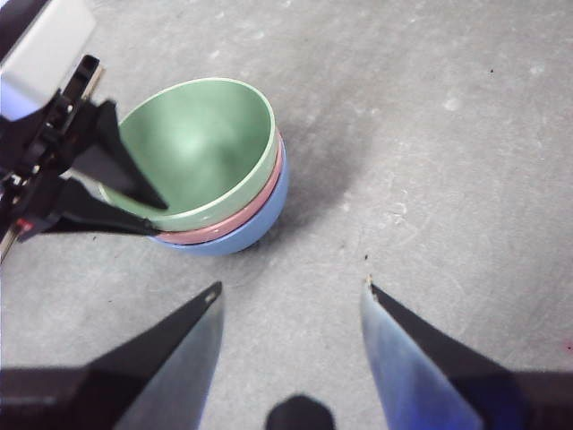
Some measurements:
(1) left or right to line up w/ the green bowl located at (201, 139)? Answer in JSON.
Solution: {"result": "left"}
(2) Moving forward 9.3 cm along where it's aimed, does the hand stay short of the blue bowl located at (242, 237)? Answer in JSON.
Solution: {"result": true}
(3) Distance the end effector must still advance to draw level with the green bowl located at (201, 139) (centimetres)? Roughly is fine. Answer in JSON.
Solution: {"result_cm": 28}
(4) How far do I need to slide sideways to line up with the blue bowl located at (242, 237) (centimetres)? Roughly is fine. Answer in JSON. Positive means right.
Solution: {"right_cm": -4}
